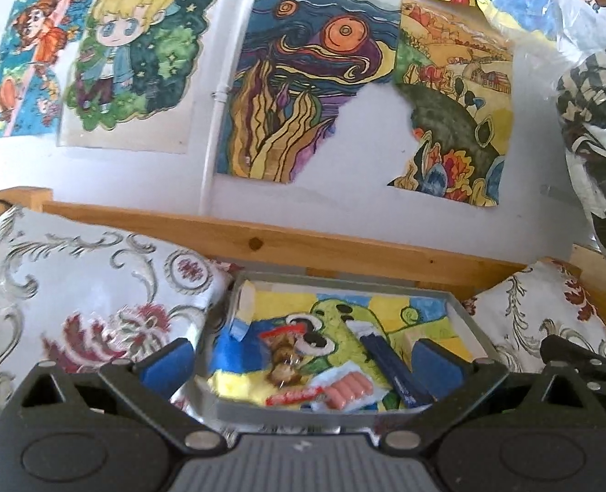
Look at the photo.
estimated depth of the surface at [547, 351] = 0.157m.
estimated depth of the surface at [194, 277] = 0.406m.
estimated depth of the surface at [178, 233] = 0.481m.
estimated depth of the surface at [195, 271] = 0.416m.
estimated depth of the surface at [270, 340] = 0.404m.
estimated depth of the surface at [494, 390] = 0.073m.
